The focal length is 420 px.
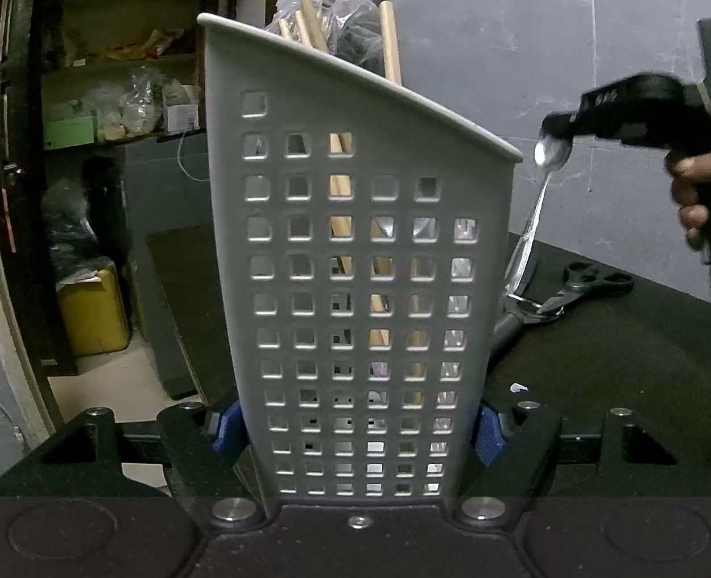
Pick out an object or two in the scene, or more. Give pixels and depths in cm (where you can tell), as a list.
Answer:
- black table [640, 375]: 24.6 cm
- open doorway [99, 176]: 152.3 cm
- grey perforated utensil holder [355, 244]: 8.7 cm
- metal spoon [532, 216]

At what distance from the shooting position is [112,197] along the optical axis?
138.7 centimetres

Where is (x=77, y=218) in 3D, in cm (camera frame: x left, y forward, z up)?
(114.6, 146.0, 28.3)

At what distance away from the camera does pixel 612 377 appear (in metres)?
0.247

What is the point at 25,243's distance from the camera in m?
1.203

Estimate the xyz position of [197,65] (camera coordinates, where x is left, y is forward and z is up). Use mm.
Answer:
(755, 1721, 1058)

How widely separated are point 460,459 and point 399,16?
823 millimetres

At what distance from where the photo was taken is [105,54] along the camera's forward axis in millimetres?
1497

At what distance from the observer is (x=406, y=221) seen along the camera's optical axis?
0.085 meters

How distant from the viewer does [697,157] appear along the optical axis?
20.8cm

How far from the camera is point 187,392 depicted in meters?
1.347

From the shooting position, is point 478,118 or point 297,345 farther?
point 478,118

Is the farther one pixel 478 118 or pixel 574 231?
pixel 478 118

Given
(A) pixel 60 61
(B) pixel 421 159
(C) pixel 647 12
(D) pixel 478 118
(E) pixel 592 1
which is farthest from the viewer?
(A) pixel 60 61

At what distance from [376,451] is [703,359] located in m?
0.310

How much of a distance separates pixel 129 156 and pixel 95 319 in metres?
0.783

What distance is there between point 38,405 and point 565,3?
50.08 inches

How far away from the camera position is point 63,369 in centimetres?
138.5
